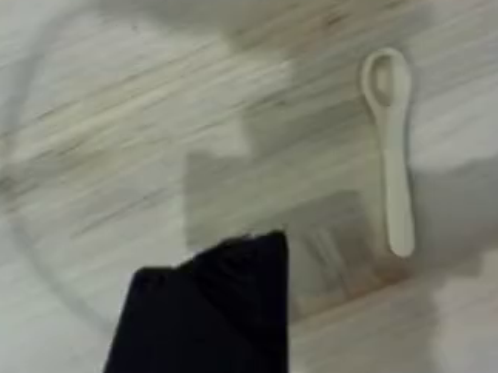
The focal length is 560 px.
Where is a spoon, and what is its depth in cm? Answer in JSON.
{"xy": [389, 144], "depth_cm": 29.9}
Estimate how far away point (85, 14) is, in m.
0.280
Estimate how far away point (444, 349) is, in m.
0.327
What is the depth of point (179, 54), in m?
0.286
